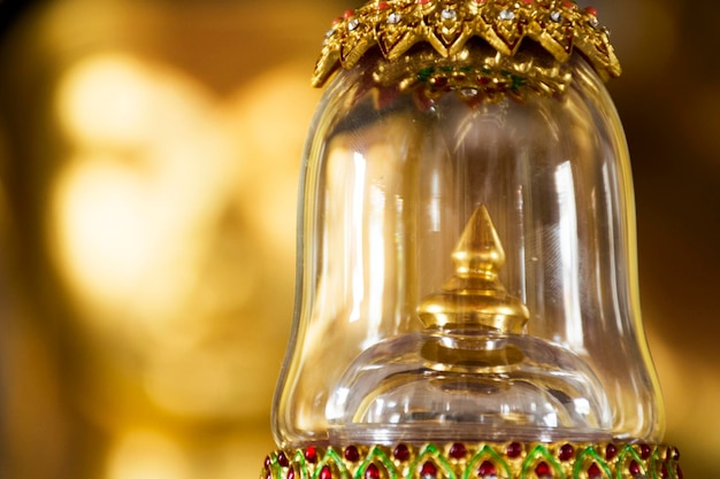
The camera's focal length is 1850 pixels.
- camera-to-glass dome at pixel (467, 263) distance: 46.4 cm
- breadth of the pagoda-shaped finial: 3.0 cm
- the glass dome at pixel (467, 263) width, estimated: 10.2 cm
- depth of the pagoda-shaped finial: 46.1 cm
